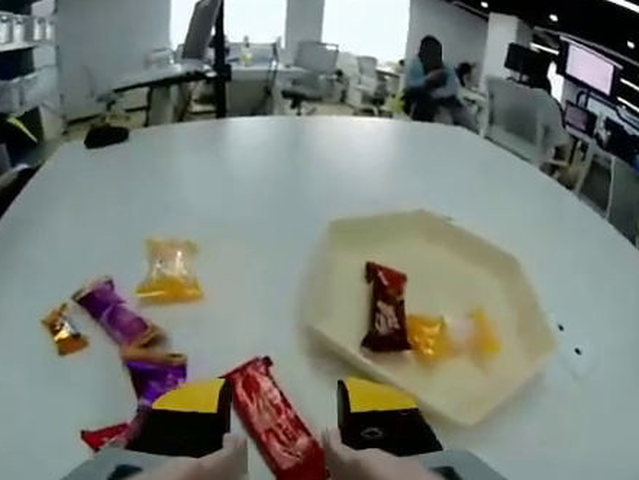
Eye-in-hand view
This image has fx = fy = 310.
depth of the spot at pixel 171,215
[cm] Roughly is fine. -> approximately 30 cm
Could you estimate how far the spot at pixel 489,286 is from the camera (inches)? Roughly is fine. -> approximately 10 in
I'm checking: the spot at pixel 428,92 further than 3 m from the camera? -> no
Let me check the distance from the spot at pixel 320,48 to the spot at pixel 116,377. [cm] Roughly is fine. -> approximately 313 cm
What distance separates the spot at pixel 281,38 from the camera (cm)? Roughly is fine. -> approximately 397 cm
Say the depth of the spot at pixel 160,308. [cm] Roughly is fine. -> approximately 20 cm
